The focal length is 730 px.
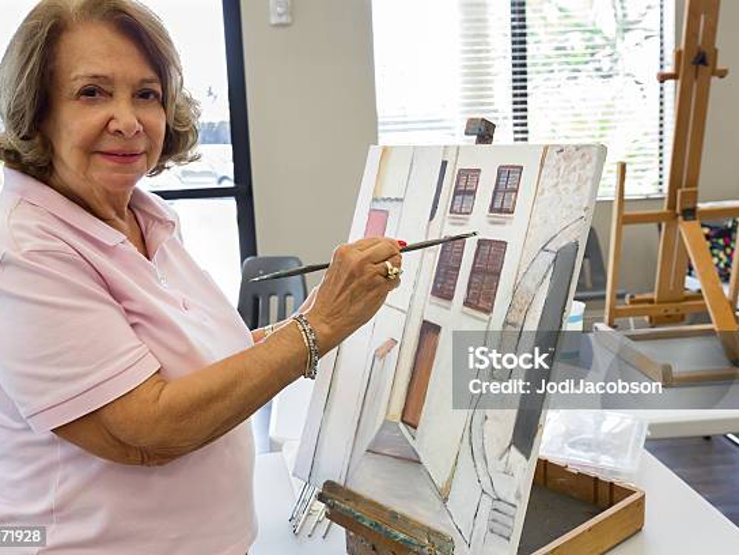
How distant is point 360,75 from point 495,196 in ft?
9.70

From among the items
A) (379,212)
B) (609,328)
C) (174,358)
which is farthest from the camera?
(609,328)

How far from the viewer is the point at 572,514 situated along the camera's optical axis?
1.15 metres

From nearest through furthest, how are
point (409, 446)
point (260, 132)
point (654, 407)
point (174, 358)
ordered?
point (174, 358), point (409, 446), point (654, 407), point (260, 132)

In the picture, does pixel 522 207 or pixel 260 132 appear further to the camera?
pixel 260 132

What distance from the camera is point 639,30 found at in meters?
4.08

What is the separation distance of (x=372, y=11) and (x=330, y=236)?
1207 mm

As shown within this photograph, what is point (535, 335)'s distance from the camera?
0.95 meters

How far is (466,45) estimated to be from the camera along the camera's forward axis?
4.04 meters

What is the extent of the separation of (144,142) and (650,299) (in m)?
1.86

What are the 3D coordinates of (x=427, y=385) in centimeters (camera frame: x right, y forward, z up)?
(9, 110, -16)

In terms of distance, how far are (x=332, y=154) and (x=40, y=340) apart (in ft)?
10.5

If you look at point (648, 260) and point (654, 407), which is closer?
point (654, 407)

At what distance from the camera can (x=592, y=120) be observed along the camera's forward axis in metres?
4.15

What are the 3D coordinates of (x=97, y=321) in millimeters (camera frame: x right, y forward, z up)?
(-307, 829, -50)

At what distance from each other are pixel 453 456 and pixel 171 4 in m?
3.46

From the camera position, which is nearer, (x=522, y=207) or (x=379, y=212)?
(x=522, y=207)

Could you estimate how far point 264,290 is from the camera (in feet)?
9.83

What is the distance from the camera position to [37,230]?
850 mm

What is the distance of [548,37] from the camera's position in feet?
13.3

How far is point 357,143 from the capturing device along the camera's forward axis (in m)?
3.92

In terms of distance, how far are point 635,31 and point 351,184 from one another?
71.3 inches

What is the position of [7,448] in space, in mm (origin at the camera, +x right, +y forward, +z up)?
(-443, 902, -209)
